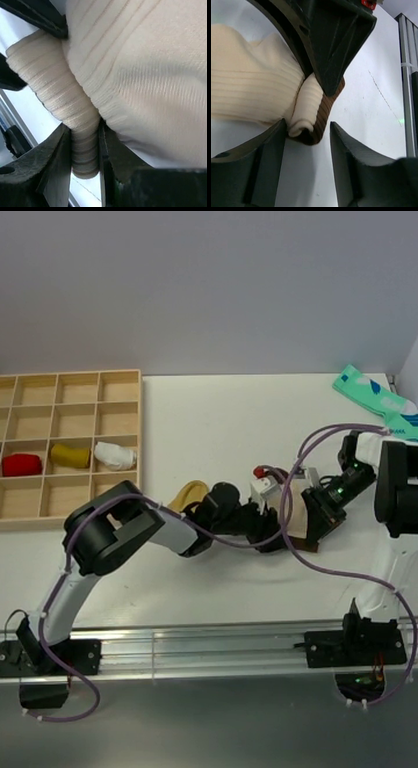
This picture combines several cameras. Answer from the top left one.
Is the fingertip distance to the beige sock at pixel (172,37) shorter than 58 mm?
no
